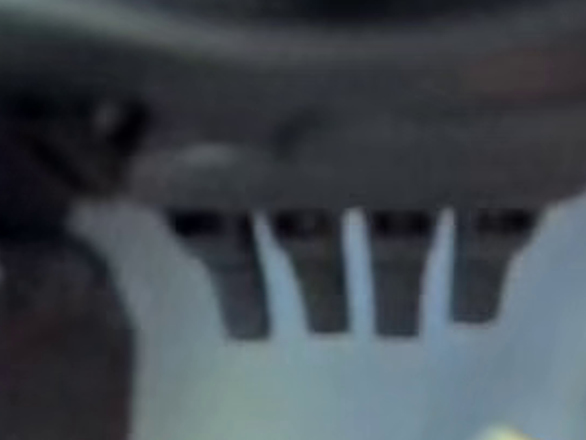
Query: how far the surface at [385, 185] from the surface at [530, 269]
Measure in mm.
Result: The distance from the surface at [385, 185] to the surface at [530, 269] is 253 millimeters.
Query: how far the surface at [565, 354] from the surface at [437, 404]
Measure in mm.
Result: The distance from the surface at [565, 354] to the surface at [437, 404] is 67 millimeters.
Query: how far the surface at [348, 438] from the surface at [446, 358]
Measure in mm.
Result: The distance from the surface at [348, 438] to the surface at [446, 358] is 66 millimeters.
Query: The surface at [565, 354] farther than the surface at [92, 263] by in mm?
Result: The front-to-back separation from the surface at [92, 263] back to the surface at [565, 354] is 218 millimeters.
